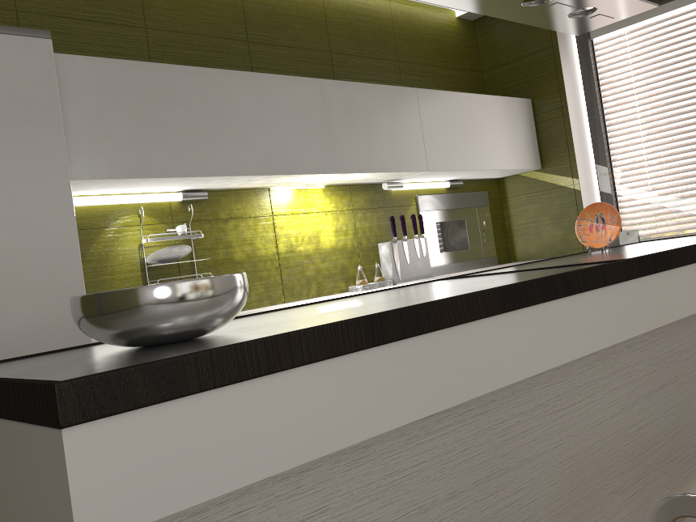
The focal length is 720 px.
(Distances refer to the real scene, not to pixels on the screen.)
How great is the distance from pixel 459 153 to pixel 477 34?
1.21 m

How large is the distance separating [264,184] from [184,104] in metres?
0.60

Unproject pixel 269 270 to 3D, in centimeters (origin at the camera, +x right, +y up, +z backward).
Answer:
(-36, -4, -331)

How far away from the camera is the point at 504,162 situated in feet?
13.4

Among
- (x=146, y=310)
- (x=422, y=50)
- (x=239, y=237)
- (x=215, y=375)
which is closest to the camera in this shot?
(x=215, y=375)

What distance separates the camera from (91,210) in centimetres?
277

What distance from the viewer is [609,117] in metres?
4.22

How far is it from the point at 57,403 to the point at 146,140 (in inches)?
74.4

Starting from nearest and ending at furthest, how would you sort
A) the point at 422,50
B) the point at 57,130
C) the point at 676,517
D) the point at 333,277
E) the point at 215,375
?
1. the point at 215,375
2. the point at 676,517
3. the point at 57,130
4. the point at 333,277
5. the point at 422,50

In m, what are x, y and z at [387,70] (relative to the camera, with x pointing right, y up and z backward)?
(0.22, 1.07, -3.99)

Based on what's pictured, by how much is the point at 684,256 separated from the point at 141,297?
1577mm

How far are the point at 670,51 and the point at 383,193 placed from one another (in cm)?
178

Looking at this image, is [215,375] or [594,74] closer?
[215,375]

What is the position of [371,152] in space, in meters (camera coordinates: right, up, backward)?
(0.11, 0.51, -3.36)

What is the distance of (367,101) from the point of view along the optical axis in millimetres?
3380

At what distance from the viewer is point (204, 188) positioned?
3.05 metres

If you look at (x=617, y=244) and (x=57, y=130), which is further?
(x=617, y=244)

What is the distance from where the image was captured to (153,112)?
2.62 metres

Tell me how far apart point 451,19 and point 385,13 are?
61 centimetres

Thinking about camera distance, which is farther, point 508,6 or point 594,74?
point 594,74

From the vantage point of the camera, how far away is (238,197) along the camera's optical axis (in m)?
3.23

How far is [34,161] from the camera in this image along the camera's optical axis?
2182mm

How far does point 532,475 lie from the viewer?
180cm
